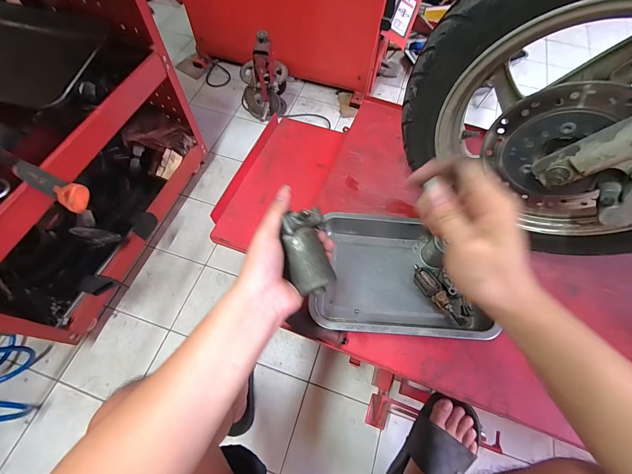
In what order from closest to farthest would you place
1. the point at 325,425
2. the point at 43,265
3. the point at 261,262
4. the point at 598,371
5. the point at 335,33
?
the point at 598,371 < the point at 261,262 < the point at 325,425 < the point at 43,265 < the point at 335,33

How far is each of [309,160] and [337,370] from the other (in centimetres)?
52.8

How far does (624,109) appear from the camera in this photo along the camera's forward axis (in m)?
0.320

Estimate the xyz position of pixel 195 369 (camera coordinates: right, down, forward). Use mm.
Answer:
(-100, 110, 247)

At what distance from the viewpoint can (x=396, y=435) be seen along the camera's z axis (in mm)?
699

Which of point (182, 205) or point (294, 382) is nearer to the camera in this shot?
point (294, 382)

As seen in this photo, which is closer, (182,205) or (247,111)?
(182,205)

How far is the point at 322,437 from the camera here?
70.4 centimetres

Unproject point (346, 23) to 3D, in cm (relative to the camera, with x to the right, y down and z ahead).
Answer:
(12.3, -85.1, 119.1)

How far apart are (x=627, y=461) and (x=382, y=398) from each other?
1.567 ft

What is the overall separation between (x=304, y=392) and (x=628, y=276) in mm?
713

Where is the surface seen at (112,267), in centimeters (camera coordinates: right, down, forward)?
(-53.3, 8.1, 78.1)

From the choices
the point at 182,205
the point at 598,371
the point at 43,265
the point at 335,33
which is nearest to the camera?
the point at 598,371

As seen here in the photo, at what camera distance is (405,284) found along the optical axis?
53.9 cm

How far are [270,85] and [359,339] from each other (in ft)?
2.947

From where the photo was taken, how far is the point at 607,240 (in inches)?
17.48

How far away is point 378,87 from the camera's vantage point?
1234 millimetres

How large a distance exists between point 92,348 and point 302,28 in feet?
4.360

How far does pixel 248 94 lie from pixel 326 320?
93.2 cm

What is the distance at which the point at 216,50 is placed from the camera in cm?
123.9

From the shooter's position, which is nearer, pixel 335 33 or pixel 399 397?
pixel 399 397

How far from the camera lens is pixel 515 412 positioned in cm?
45.2

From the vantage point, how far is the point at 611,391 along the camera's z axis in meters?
0.198
